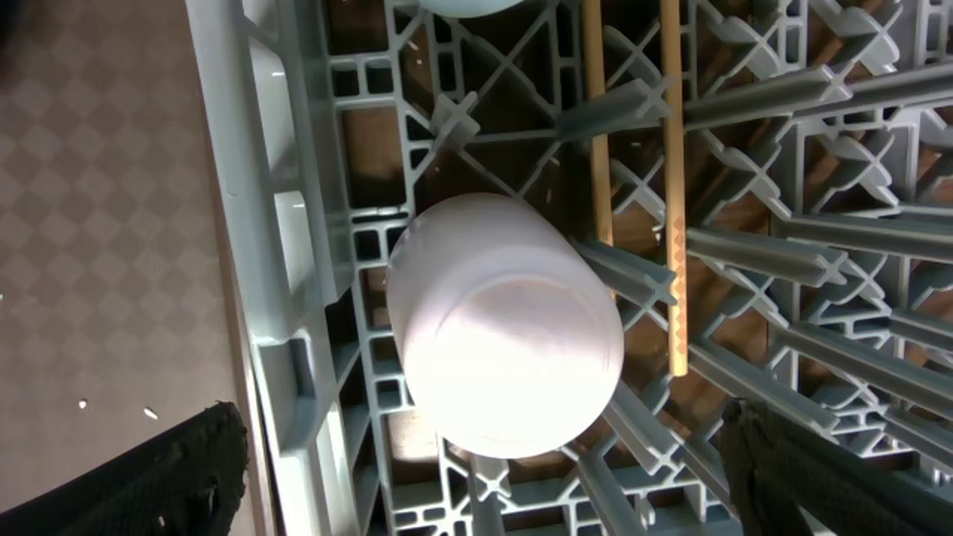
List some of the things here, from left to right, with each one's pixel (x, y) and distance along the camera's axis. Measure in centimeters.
1. white cup: [511, 346]; 11.8 cm
2. wooden chopstick: [593, 76]; 19.2 cm
3. wooden chopstick: [670, 24]; 19.1 cm
4. gray plastic dish rack: [827, 227]; 20.0 cm

